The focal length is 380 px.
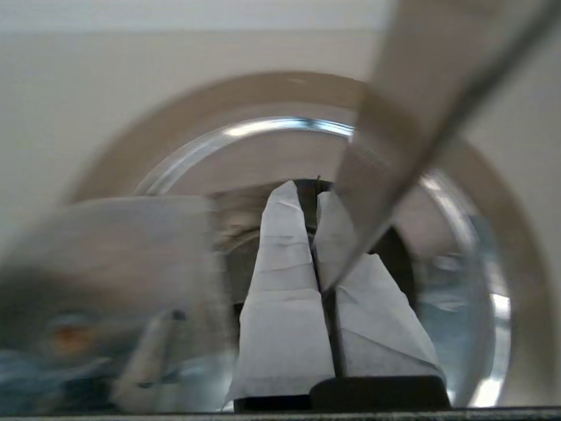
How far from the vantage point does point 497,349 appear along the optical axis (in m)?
0.225

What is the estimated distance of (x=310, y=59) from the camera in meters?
0.289

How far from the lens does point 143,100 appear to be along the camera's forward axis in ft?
0.892

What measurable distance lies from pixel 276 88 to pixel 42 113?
0.548 feet

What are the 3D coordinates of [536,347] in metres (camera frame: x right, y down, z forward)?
(0.155, 0.083, 0.224)

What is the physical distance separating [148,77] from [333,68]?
0.457ft

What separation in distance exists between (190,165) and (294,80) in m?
0.100

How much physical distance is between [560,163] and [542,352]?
0.133 m

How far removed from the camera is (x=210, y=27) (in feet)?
0.957

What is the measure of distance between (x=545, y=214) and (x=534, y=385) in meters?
0.110

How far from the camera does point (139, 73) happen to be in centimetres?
28.0

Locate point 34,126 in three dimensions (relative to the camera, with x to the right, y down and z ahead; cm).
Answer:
(-17.2, -5.9, 26.1)

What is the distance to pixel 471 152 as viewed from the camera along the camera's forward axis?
265mm

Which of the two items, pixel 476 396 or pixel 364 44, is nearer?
pixel 476 396

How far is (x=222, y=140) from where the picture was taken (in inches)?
10.18

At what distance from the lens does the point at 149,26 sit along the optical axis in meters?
0.288

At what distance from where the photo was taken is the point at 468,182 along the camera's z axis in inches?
10.03

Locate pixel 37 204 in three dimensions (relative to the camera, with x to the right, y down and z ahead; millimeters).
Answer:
(-159, -4, 244)
